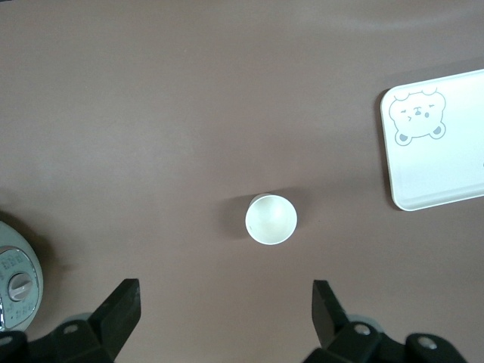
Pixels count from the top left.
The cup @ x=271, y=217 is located 36.3 centimetres from the end effector's fingertips.
